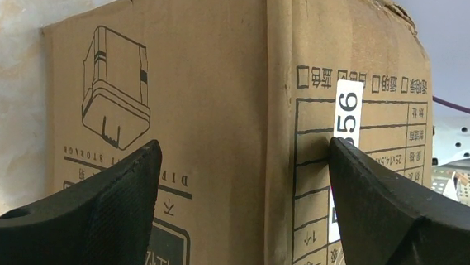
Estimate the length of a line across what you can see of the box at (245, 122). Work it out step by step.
True size ≈ 27.1 cm
Opposite edges: (48, 122), (432, 122)
Size in pixels = 432 - 48 = 384 px
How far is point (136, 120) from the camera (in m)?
0.180
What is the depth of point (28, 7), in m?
0.277
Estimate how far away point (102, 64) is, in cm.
20.4
